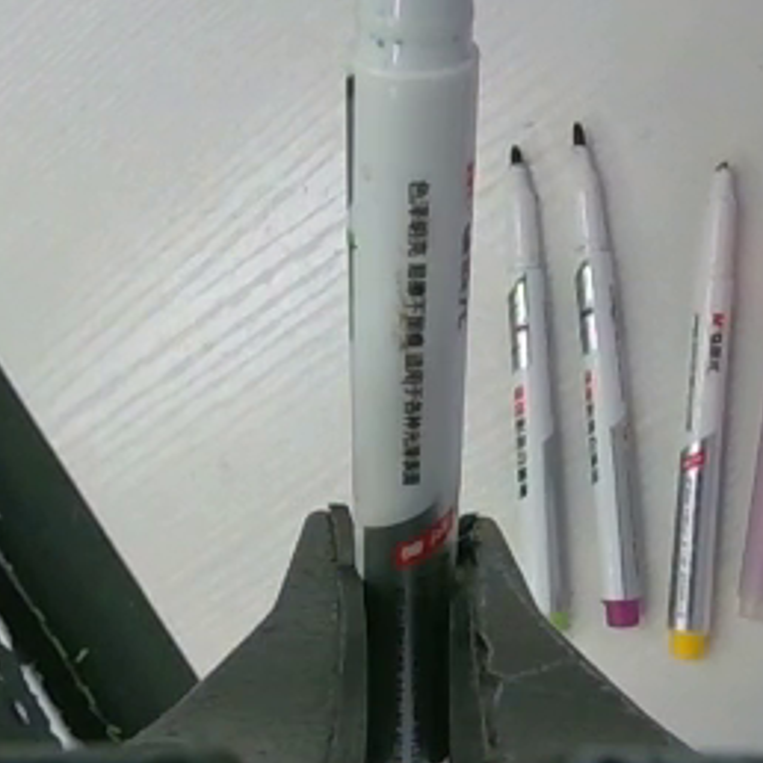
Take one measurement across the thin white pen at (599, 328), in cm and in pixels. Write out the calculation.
Physical size ≈ 13.2 cm
Edge pixels: (583, 130), (625, 625)
Size in the image = sqrt((625 - 583)^2 + (625 - 130)^2) = 497 px
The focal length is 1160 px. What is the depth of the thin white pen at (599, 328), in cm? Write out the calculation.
Distance = focal length * physical size / size in the image = 1160 * 13.2 / 497 = 30.8 cm
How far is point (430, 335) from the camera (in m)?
0.096
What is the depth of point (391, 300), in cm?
9.3
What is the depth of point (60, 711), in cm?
34.6
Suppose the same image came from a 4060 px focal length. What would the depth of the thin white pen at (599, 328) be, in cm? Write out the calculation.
Distance = focal length * physical size / size in the image = 4060 * 13.2 / 497 = 107.8 cm
